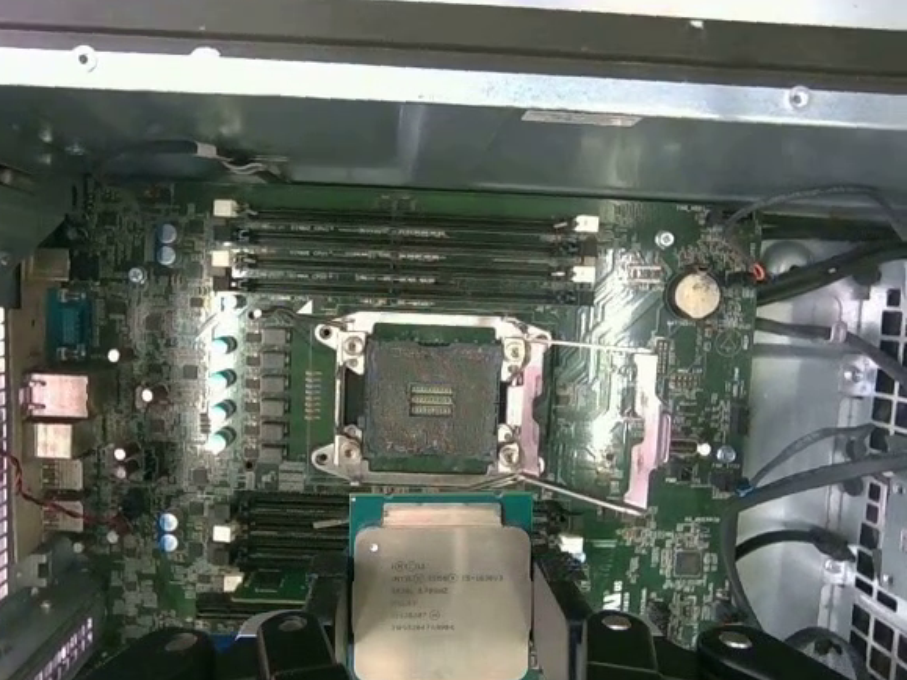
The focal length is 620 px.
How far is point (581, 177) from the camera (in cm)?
24.1
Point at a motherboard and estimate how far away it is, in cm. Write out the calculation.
Position in the image: (141, 268)
Edge pixels: (84, 413), (747, 424)
Span in the image = √((747 − 84)² + (424 − 413)²) = 663 px
Actual span ≈ 28.5 cm
Distance = focal length × actual span ÷ span in the image = 620 × 28.5 ÷ 663 = 26.7 cm
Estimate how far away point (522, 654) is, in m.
0.145
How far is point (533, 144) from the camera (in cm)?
19.4
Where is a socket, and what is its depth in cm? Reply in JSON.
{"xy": [430, 401], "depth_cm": 27.3}
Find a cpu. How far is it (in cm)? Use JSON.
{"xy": [437, 604], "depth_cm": 14.4}
